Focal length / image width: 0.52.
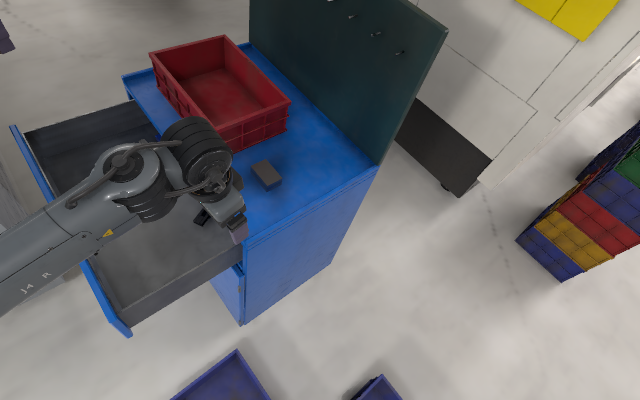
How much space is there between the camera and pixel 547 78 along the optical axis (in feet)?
4.61

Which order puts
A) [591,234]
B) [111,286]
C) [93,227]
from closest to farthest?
[93,227], [111,286], [591,234]

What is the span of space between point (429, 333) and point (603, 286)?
1184 millimetres

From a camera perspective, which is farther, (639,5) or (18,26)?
(18,26)

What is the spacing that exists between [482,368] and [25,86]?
2.92m

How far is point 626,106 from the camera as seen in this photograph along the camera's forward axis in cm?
324.0

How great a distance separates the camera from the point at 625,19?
1.15 meters

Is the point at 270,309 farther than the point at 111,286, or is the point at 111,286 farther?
the point at 270,309

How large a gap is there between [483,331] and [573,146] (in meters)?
1.90

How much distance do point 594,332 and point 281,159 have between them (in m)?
1.94

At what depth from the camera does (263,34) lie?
1.19m

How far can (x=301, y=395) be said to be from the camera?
1405 mm

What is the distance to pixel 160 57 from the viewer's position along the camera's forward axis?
101.5 centimetres

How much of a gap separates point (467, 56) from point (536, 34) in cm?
30.0

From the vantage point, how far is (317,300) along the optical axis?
5.382 feet

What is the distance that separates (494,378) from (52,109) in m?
2.73

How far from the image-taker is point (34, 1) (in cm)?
249.5

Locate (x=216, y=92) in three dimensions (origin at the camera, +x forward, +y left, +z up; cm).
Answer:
(111.7, 33.5, 34.8)

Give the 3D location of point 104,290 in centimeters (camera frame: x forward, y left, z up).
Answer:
(76.6, 47.9, -20.1)

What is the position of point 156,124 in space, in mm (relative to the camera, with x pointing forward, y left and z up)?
(1002, 475, 220)

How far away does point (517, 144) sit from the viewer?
5.316 feet

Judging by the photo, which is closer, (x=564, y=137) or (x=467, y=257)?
(x=467, y=257)

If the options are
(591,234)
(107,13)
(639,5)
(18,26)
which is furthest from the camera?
(107,13)
